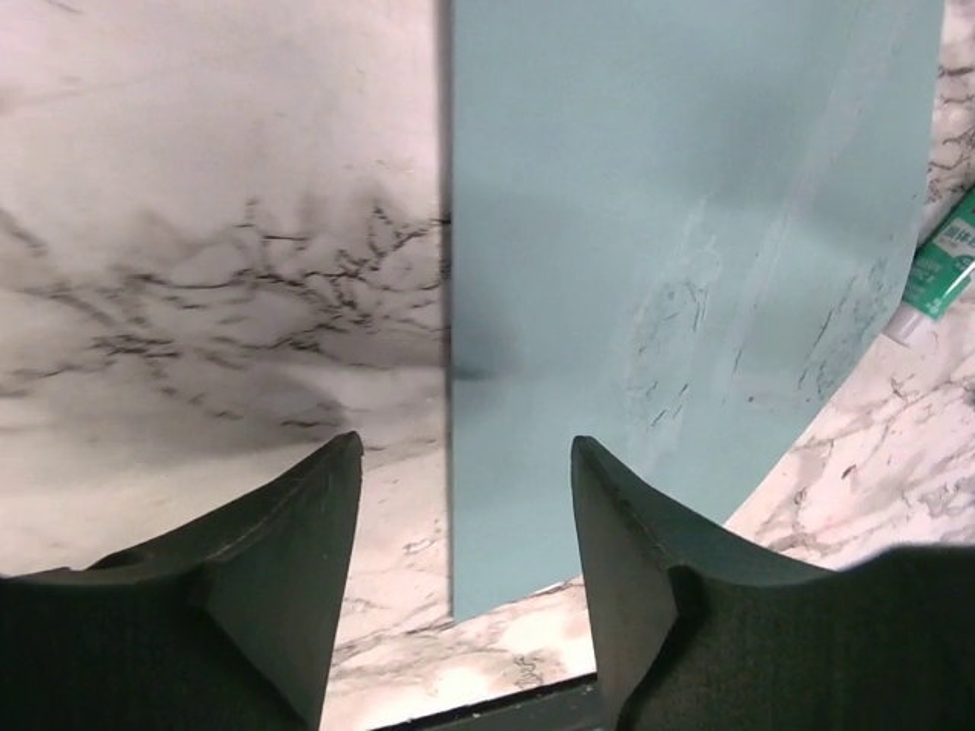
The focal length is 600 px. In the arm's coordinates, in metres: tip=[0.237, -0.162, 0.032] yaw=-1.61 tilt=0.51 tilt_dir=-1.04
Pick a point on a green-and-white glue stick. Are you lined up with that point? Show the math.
Green-and-white glue stick: pixel (942, 267)
Where the gripper would land: (436, 403)
Error right in the image ≈ 0.188 m
Error up in the image ≈ 0.011 m
Image right, in the arm's axes = (cos(yaw), sin(yaw)) = (cos(-1.61), sin(-1.61)) = (-0.039, -0.999)
Image up, in the arm's axes = (-sin(yaw), cos(yaw)) = (0.999, -0.039)
Move = error right · image right + error up · image up = 0.188 · (-0.039, -0.999) + 0.011 · (0.999, -0.039) = (0.004, -0.188) m
Goal = tip + move = (0.237, -0.162) + (0.004, -0.188) = (0.241, -0.350) m
Length of the move = √(0.004² + (-0.188)²) = 0.188 m
Lined up (within 0.02 m)? 0.188 ≥ 0.02, so no
